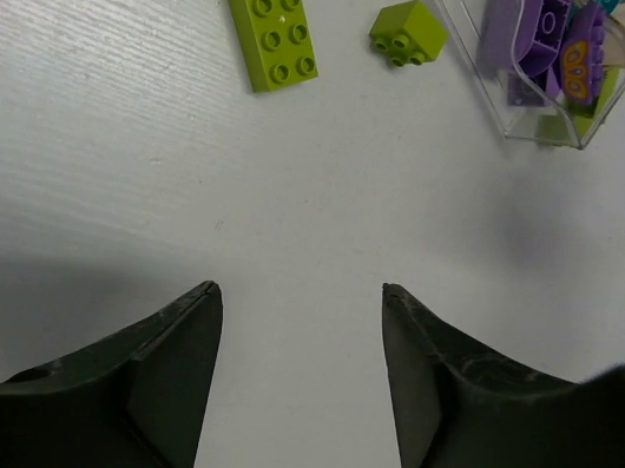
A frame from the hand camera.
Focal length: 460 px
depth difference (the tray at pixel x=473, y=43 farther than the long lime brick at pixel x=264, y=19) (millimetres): 104
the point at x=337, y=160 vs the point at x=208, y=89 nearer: point at x=208, y=89
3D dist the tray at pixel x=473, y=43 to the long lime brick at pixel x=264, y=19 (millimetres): 176
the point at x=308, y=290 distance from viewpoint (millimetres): 304
